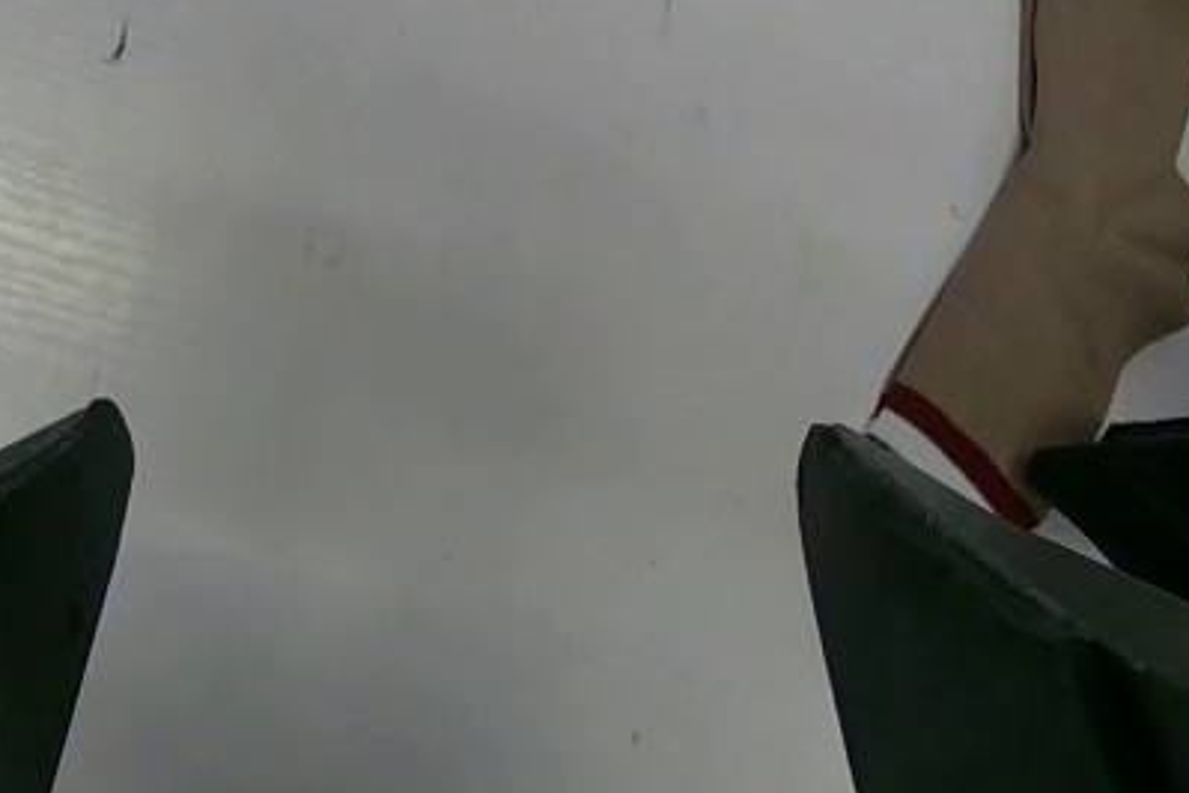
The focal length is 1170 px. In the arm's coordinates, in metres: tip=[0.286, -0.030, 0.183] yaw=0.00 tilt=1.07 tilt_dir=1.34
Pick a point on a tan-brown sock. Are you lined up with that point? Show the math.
Tan-brown sock: at (1071, 275)
Going straight down, the gripper lands at: (233, 457)
Offset right in the picture ~ 0.286 m
Offset up in the picture ~ 0.070 m
Picture right, in the arm's axes = (cos(yaw), sin(yaw)) = (cos(0.00), sin(0.00)) = (1.000, 0.000)
Picture up, in the arm's axes = (-sin(yaw), cos(yaw)) = (0.000, 1.000)
Move = offset right * picture right + offset up * picture up = 0.286 * (1.000, 0.000) + 0.070 * (0.000, 1.000) = (0.286, 0.070) m
Target = tip + move = (0.286, -0.030) + (0.286, 0.070) = (0.572, 0.040) m
Distance to move = sqrt(0.286**2 + 0.070**2) = 0.294 m
Lined up (within 0.02 m)? 0.294 >= 0.02, so no
